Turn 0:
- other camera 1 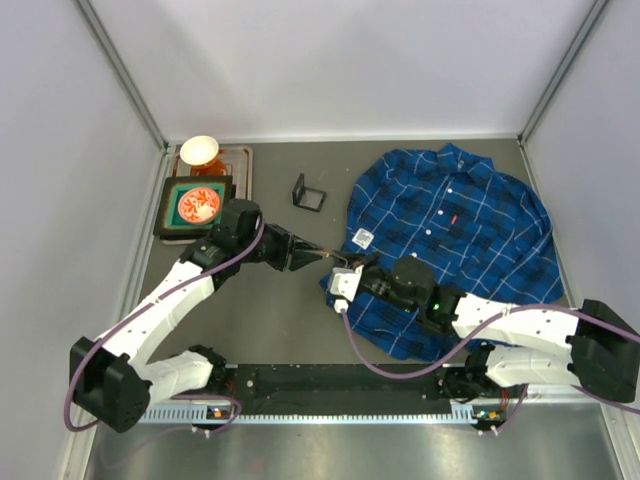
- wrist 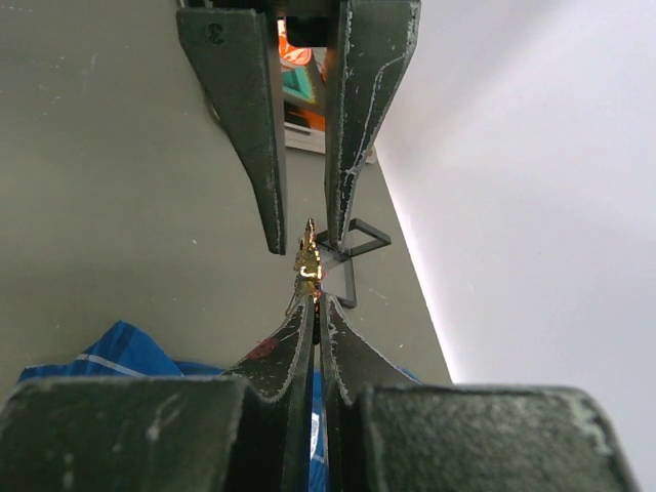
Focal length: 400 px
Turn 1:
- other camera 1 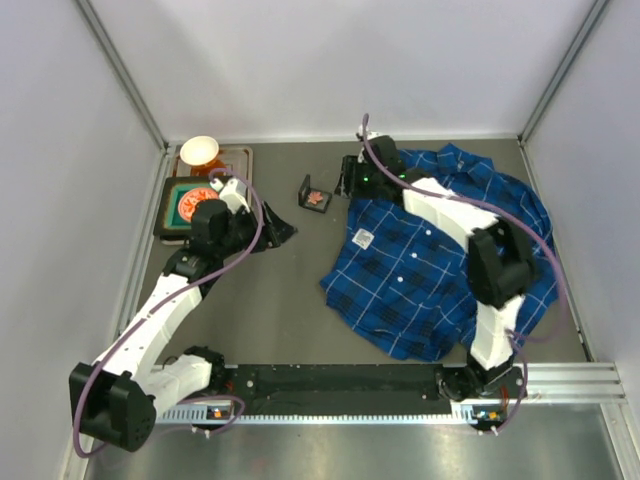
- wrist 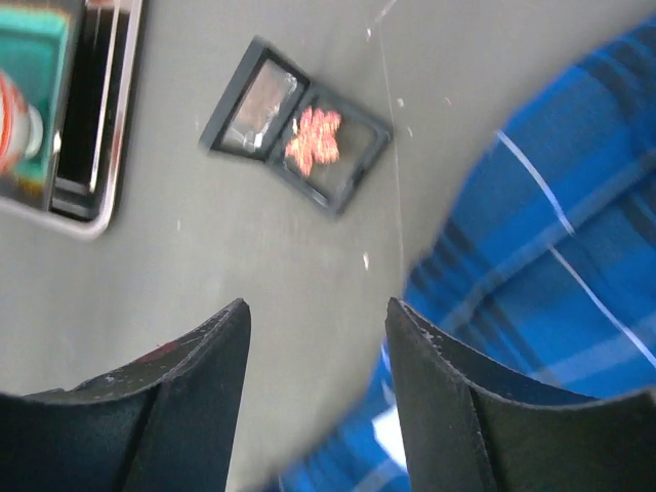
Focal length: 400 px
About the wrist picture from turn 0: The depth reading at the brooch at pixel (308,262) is 14.2 centimeters.
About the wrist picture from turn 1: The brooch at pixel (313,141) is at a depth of 28.0 centimeters.
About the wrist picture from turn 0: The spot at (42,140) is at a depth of 30.0 centimeters.
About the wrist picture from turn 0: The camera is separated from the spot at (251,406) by 3.5 centimeters.
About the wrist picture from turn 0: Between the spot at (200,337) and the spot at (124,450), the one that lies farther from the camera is the spot at (200,337).
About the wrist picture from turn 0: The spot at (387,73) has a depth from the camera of 11.9 centimeters.
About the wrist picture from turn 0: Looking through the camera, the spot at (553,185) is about 58.8 centimeters away.
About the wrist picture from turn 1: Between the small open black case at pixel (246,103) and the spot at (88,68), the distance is 22.9 centimeters.
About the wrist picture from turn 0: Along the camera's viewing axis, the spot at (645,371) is 51.8 centimeters out.
